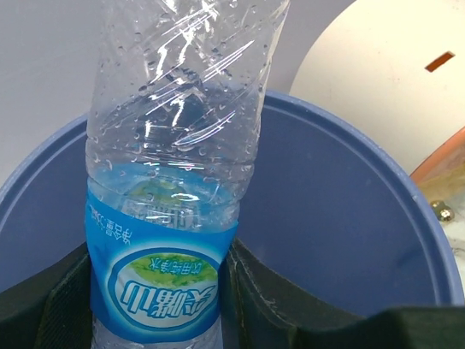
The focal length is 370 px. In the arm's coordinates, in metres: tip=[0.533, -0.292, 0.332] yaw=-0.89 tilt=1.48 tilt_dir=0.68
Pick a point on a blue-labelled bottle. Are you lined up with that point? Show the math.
Blue-labelled bottle: at (191, 35)
Where the gripper would land, going straight down: (160, 242)
Error right in the picture: about 0.016 m
Error up in the picture: about 0.071 m
Picture right, in the arm's axes = (cos(yaw), sin(yaw)) = (cos(-0.89), sin(-0.89)) = (0.629, -0.777)
Picture up, in the arm's axes = (-sin(yaw), cos(yaw)) = (0.777, 0.629)
Move = error right * picture right + error up * picture up = 0.016 * (0.629, -0.777) + 0.071 * (0.777, 0.629) = (0.065, 0.032) m
New position = tip + move = (0.533, -0.292) + (0.065, 0.032) = (0.598, -0.260) m
Distance to move = sqrt(0.065^2 + 0.032^2) = 0.072 m
Lined up (within 0.02 m)? 0.072 >= 0.02, so no
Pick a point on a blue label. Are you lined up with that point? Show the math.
Blue label: at (155, 262)
Where the gripper would land, going straight down: (160, 242)
Error right in the picture: about 0.002 m
Error up in the picture: about -0.023 m
Picture right, in the arm's axes = (cos(yaw), sin(yaw)) = (cos(-0.89), sin(-0.89)) = (0.629, -0.777)
Picture up, in the arm's axes = (-sin(yaw), cos(yaw)) = (0.777, 0.629)
Move = error right * picture right + error up * picture up = 0.002 * (0.629, -0.777) + (-0.023) * (0.777, 0.629) = (-0.017, -0.016) m
New position = tip + move = (0.533, -0.292) + (-0.017, -0.016) = (0.516, -0.308) m
Distance to move = sqrt((-0.017)^2 + (-0.016)^2) = 0.023 m
Lined up (within 0.02 m)? 0.023 >= 0.02, so no
